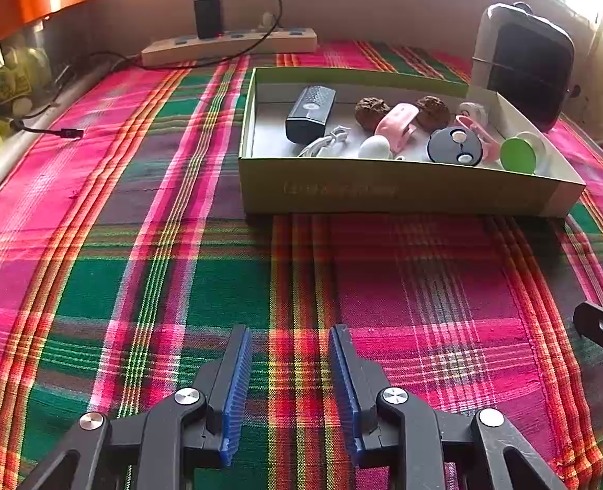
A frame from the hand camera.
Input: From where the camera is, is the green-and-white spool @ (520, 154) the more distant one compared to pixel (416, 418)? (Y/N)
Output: Y.
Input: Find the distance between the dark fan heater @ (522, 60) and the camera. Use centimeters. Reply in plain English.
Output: The dark fan heater @ (522, 60) is at a depth of 23 centimeters.
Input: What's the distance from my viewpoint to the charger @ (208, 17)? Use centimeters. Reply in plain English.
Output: The charger @ (208, 17) is at a depth of 36 centimeters.
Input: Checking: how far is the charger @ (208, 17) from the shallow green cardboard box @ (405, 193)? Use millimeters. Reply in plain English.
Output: The charger @ (208, 17) and the shallow green cardboard box @ (405, 193) sit about 402 millimeters from each other.
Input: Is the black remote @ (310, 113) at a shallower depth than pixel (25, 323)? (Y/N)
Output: N.
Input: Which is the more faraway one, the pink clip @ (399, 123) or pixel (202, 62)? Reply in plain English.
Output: Out of the pink clip @ (399, 123) and pixel (202, 62), the one further from the camera is pixel (202, 62).
